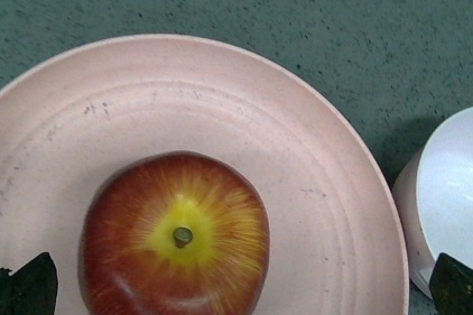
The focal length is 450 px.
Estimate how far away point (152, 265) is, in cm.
14.9
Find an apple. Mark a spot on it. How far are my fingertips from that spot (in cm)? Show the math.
Where the fingertips would meet: pixel (241, 269), depth: about 10.2 cm
Apple: pixel (176, 238), depth: about 15.1 cm
Forward = object depth - fingertip depth = 15.1 - 10.2 = 4.9 cm
Right of the fingertips: about -1.7 cm
Down from the fingertips: about -0.2 cm
Total distance = sqrt(forward^2 + right^2 + down^2) = sqrt(4.9^2 + (-1.7)^2 + (-0.2)^2) = 5.2 cm
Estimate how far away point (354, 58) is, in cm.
29.0
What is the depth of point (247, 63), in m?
0.238
